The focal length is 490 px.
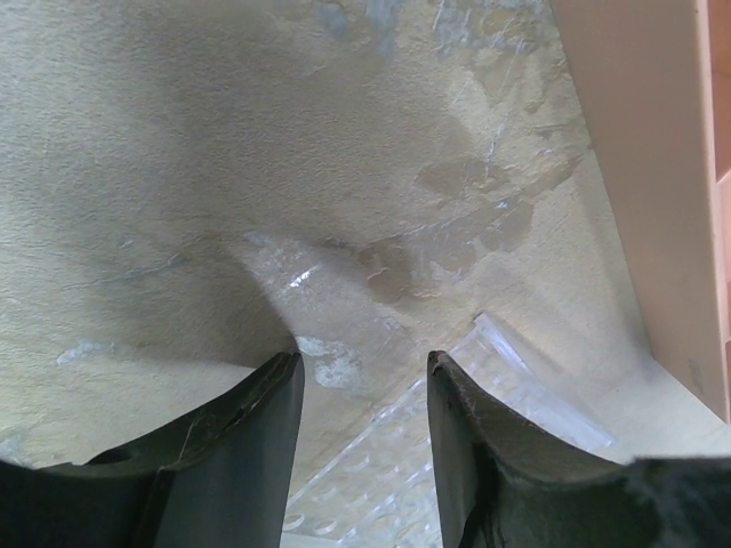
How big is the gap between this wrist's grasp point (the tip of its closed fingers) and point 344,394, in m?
0.03

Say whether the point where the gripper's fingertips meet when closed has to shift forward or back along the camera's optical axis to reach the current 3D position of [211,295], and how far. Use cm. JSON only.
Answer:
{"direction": "back", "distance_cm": 2.0}

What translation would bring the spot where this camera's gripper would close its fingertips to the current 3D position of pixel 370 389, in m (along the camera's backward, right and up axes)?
(-0.026, 0.003, -0.015)

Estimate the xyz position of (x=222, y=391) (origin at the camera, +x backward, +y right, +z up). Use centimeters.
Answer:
(-14.9, -4.3, -3.5)

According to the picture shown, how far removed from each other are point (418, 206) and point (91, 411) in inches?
4.17

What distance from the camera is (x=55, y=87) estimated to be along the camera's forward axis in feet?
0.30

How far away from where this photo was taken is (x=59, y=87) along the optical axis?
92 millimetres

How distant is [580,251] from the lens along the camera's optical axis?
0.17 metres

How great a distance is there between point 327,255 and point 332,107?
0.130 ft

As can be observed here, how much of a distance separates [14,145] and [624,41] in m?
0.12

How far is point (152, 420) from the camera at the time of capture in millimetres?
146

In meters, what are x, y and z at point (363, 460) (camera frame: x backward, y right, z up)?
(-0.198, -0.001, -0.076)

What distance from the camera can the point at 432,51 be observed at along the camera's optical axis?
0.11m

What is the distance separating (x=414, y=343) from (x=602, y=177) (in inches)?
3.22

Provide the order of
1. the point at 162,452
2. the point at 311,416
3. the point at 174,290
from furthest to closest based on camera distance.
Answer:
the point at 311,416 → the point at 174,290 → the point at 162,452

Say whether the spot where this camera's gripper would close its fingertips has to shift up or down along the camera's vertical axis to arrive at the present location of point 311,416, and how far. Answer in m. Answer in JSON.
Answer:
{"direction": "down", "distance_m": 0.023}

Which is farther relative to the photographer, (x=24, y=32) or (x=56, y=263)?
(x=56, y=263)

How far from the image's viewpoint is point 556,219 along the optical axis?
0.516 feet

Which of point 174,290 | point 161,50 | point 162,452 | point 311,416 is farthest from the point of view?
point 311,416

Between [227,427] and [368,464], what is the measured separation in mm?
129

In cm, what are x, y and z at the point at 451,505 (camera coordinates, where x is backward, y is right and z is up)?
(-9.6, 1.7, -4.6)

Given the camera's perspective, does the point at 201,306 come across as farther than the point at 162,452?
Yes

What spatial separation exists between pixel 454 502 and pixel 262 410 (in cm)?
4.2

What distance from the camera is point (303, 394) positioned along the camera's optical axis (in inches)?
5.86

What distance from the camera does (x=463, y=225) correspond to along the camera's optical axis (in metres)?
0.14

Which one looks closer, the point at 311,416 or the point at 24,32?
the point at 24,32

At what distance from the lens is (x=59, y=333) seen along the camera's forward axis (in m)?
0.12
